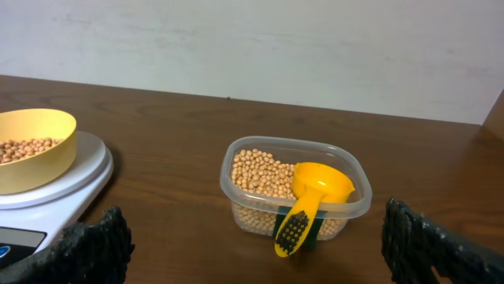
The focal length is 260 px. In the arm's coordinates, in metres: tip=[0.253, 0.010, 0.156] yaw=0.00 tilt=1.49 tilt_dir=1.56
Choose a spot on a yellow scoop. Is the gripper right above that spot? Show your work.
Yellow scoop: at (323, 184)
Going straight down, the gripper lands: below the picture
Error right in the picture ≈ 0.088 m
Error up in the picture ≈ 0.157 m
Picture right, in the arm's axes = (cos(yaw), sin(yaw)) = (cos(0.00), sin(0.00)) = (1.000, 0.000)
Picture up, in the arm's axes = (-sin(yaw), cos(yaw)) = (0.000, 1.000)
Move = error right · picture right + error up · picture up = 0.088 · (1.000, 0.000) + 0.157 · (0.000, 1.000) = (0.088, 0.157) m
Target = tip + move = (0.253, 0.010) + (0.088, 0.157) = (0.341, 0.167) m
Distance to move = √(0.088² + 0.157²) = 0.180 m
Lined up (within 0.02 m)? 0.180 ≥ 0.02, so no
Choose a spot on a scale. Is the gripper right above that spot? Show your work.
Scale: at (41, 210)
Going straight down, the gripper lands: below the picture
Error right in the picture ≈ -0.208 m
Error up in the picture ≈ 0.128 m
Picture right, in the arm's axes = (cos(yaw), sin(yaw)) = (cos(0.00), sin(0.00)) = (1.000, 0.000)
Picture up, in the arm's axes = (-sin(yaw), cos(yaw)) = (0.000, 1.000)
Move = error right · picture right + error up · picture up = -0.208 · (1.000, 0.000) + 0.128 · (0.000, 1.000) = (-0.208, 0.128) m
Target = tip + move = (0.253, 0.010) + (-0.208, 0.128) = (0.045, 0.138) m
Distance to move = √((-0.208)² + 0.128²) = 0.244 m
Lined up (within 0.02 m)? 0.244 ≥ 0.02, so no
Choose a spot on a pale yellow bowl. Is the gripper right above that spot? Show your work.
Pale yellow bowl: at (37, 123)
Going straight down, the gripper lands: below the picture
Error right in the picture ≈ -0.263 m
Error up in the picture ≈ 0.221 m
Picture right, in the arm's axes = (cos(yaw), sin(yaw)) = (cos(0.00), sin(0.00)) = (1.000, 0.000)
Picture up, in the arm's axes = (-sin(yaw), cos(yaw)) = (0.000, 1.000)
Move = error right · picture right + error up · picture up = -0.263 · (1.000, 0.000) + 0.221 · (0.000, 1.000) = (-0.263, 0.221) m
Target = tip + move = (0.253, 0.010) + (-0.263, 0.221) = (-0.010, 0.231) m
Distance to move = √((-0.263)² + 0.221²) = 0.344 m
Lined up (within 0.02 m)? 0.344 ≥ 0.02, so no
